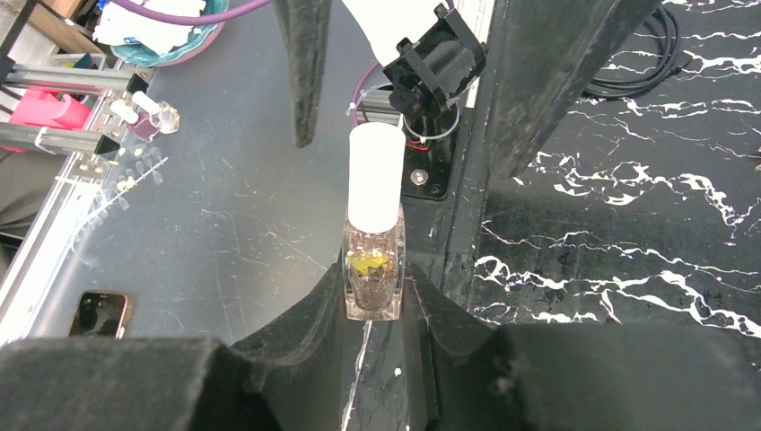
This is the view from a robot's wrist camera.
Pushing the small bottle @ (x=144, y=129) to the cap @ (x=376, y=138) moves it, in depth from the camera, closer
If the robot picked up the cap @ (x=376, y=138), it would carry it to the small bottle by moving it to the left in the frame.
